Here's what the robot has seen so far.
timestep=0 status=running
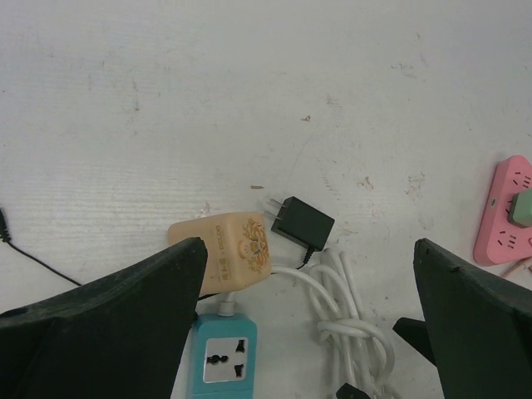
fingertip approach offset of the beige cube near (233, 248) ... 6 cm
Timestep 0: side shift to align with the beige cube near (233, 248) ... left by 6 cm
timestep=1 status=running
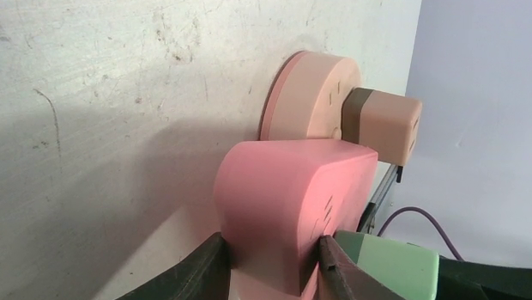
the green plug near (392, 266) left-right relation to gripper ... right
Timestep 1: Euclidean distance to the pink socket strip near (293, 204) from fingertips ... 4 cm
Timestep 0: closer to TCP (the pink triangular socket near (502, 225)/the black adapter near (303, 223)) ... the black adapter
